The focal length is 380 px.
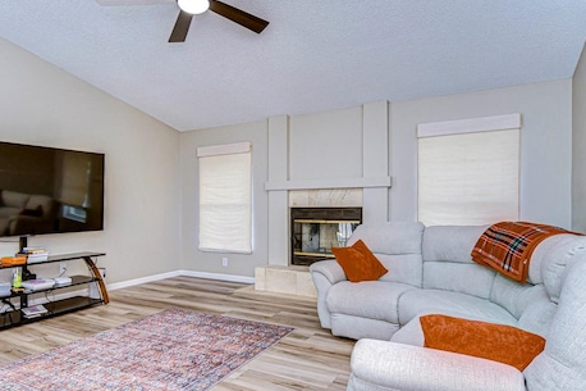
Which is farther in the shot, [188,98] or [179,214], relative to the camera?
[179,214]

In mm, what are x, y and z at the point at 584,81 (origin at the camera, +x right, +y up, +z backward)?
(2420, 954, -3304)

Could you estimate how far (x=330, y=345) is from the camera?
3003mm

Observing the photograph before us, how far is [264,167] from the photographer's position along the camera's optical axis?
5333 millimetres

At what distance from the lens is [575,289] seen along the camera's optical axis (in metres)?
1.24

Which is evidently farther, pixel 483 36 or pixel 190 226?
pixel 190 226

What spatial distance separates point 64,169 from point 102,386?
2634 millimetres

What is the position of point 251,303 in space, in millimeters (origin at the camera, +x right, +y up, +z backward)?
(-480, -1207, -4265)

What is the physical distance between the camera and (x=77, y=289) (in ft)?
14.7

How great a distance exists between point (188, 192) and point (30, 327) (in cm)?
299

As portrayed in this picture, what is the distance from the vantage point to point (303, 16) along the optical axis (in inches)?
127

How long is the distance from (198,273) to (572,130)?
4.94 meters

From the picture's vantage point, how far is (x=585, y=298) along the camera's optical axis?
3.90 ft

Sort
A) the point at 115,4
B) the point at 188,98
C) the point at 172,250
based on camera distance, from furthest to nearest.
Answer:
1. the point at 172,250
2. the point at 188,98
3. the point at 115,4

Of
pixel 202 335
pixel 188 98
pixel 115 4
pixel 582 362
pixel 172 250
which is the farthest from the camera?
pixel 172 250

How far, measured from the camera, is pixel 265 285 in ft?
15.9

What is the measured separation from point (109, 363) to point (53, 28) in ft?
10.4

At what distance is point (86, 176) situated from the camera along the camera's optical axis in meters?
4.27

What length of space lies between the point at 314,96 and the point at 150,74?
6.43 feet

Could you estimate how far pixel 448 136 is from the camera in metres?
4.28

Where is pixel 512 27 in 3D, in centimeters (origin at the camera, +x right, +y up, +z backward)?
(177, 136, -317)

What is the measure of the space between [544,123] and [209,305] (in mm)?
3924

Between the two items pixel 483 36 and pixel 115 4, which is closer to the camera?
pixel 115 4
